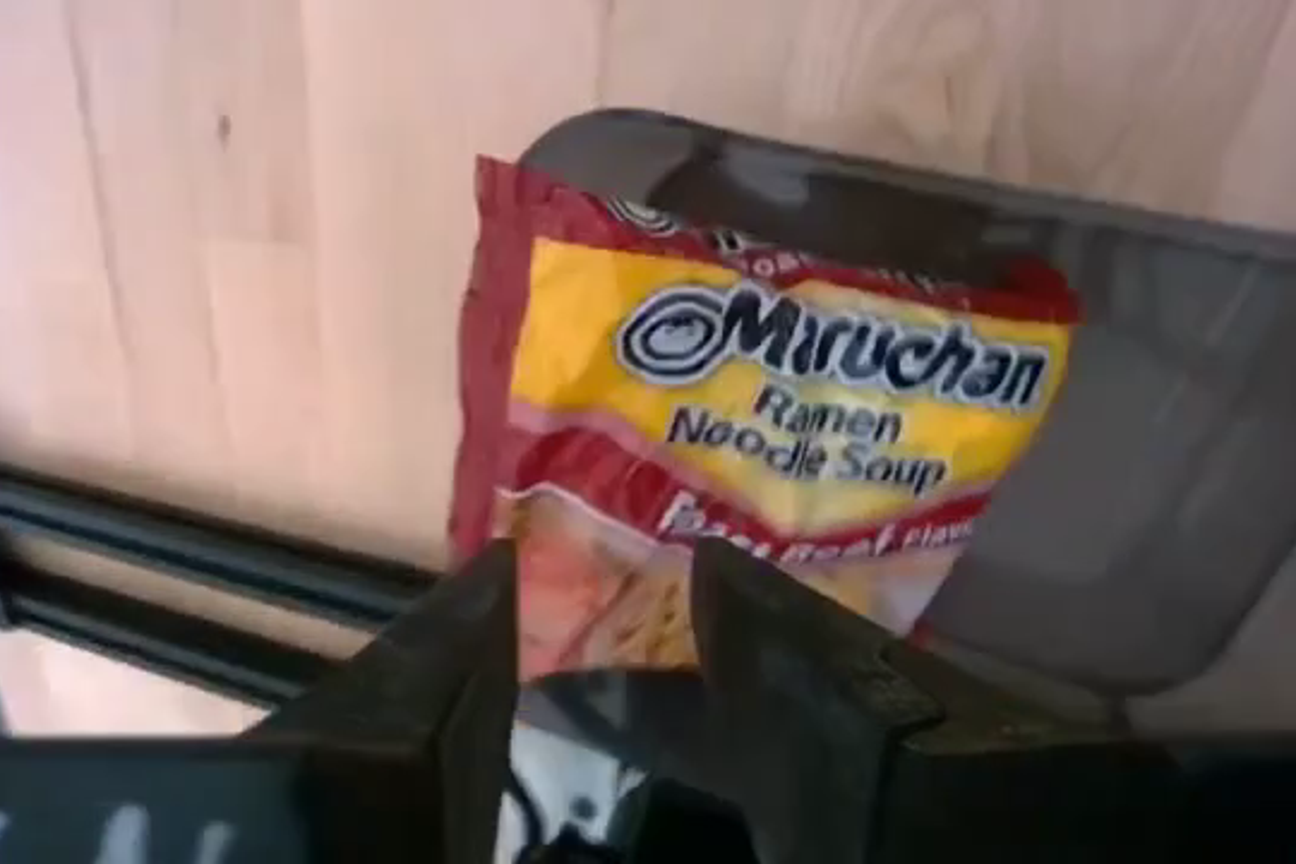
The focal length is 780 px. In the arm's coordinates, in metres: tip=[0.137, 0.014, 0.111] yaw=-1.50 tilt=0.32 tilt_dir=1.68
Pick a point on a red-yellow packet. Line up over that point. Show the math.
Red-yellow packet: pixel (759, 457)
Where the gripper would land: (660, 466)
Gap right in the picture ~ 0.017 m
Gap up in the picture ~ 0.002 m
Picture right, in the arm's axes = (cos(yaw), sin(yaw)) = (cos(-1.50), sin(-1.50)) = (0.071, -0.997)
Picture up, in the arm's axes = (-sin(yaw), cos(yaw)) = (0.997, 0.071)
Move = gap right * picture right + gap up * picture up = 0.017 * (0.071, -0.997) + 0.002 * (0.997, 0.071) = (0.003, -0.017) m
Goal = tip + move = (0.137, 0.014) + (0.003, -0.017) = (0.140, -0.003) m
Length of the move = sqrt(0.003**2 + (-0.017)**2) = 0.017 m
Already lined up (within 0.02 m)? 0.017 < 0.02, so yes
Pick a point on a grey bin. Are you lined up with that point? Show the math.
Grey bin: pixel (1179, 457)
Where the gripper would land: (660, 466)
Gap right in the picture ~ 0.115 m
Gap up in the picture ~ -0.016 m
Picture right, in the arm's axes = (cos(yaw), sin(yaw)) = (cos(-1.50), sin(-1.50)) = (0.071, -0.997)
Picture up, in the arm's axes = (-sin(yaw), cos(yaw)) = (0.997, 0.071)
Move = gap right * picture right + gap up * picture up = 0.115 * (0.071, -0.997) + (-0.016) * (0.997, 0.071) = (-0.008, -0.116) m
Goal = tip + move = (0.137, 0.014) + (-0.008, -0.116) = (0.129, -0.102) m
Length of the move = sqrt((-0.008)**2 + (-0.116)**2) = 0.116 m
Lined up (within 0.02 m)? 0.116 >= 0.02, so no
